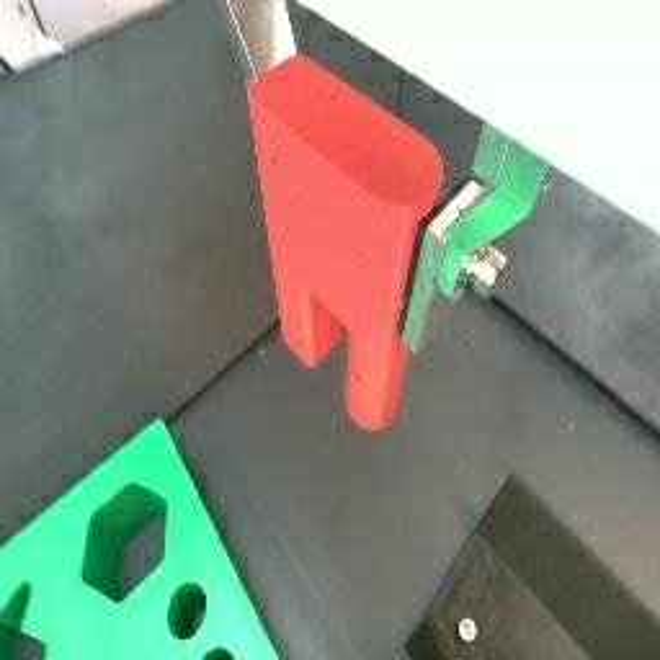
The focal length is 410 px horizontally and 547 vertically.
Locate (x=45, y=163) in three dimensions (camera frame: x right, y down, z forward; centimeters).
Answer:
(-19.1, -8.7, 27.5)

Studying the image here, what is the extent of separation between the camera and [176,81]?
0.32 meters

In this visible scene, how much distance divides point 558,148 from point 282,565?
26.5 cm

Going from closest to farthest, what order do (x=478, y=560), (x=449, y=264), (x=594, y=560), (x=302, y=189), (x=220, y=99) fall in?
(x=449, y=264)
(x=302, y=189)
(x=594, y=560)
(x=478, y=560)
(x=220, y=99)

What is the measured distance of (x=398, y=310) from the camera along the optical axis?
13.1 cm

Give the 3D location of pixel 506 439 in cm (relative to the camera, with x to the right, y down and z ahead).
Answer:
(14.6, 6.4, 31.8)

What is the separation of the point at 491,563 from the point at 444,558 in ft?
0.10

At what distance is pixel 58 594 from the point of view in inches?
8.89

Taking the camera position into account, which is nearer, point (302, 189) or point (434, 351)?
point (302, 189)

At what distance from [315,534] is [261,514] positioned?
0.135 ft

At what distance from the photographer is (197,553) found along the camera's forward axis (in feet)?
0.77

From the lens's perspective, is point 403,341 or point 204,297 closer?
point 403,341

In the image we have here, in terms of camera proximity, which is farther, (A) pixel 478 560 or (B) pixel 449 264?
(A) pixel 478 560

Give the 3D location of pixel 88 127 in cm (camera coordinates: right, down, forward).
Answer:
(-16.8, -11.1, 28.7)

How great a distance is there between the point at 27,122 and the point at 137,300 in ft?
0.37

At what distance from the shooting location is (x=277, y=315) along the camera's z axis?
1.198 ft

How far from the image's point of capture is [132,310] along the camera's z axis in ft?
1.00

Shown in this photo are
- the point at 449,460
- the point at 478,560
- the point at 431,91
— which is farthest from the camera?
the point at 431,91

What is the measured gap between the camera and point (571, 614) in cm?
24.9

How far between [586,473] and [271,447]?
9.50 inches

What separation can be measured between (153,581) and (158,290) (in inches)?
6.31

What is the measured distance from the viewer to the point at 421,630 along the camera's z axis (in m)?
0.21

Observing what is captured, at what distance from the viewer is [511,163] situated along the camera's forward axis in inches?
3.53
